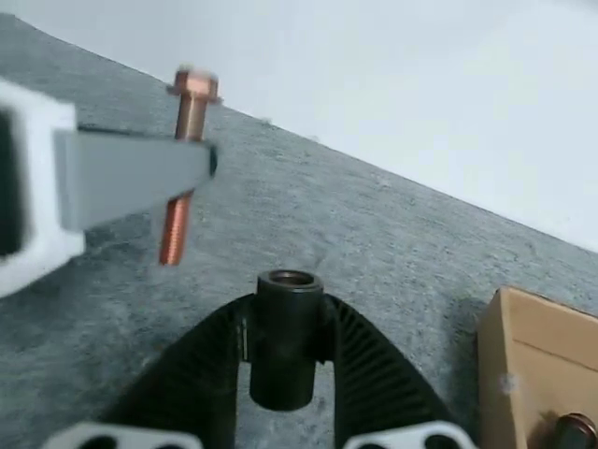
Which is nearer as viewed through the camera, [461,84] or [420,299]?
[420,299]

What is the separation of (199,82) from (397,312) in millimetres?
207

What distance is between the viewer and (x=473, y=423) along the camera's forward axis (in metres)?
0.235

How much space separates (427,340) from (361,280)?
0.205 ft

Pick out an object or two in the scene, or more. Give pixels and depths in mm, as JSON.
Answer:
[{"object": "black sleeve", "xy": [283, 351], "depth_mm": 122}]

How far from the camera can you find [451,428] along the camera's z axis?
0.249 ft

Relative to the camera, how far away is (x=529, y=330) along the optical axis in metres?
0.284

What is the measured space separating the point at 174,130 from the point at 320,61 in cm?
16.9

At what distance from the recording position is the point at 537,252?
400mm

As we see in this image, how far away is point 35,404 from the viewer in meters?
0.194

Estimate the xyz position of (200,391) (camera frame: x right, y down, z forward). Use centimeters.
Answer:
(-2.2, 3.4, 8.6)

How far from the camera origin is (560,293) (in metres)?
0.354

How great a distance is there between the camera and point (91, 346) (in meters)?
0.224

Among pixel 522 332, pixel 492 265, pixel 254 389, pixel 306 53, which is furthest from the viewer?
pixel 306 53

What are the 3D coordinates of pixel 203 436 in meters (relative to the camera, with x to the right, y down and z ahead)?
(-0.019, 0.037, 0.075)

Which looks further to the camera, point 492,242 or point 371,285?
point 492,242

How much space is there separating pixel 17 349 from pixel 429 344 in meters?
0.235

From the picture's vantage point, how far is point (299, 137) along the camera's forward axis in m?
0.488
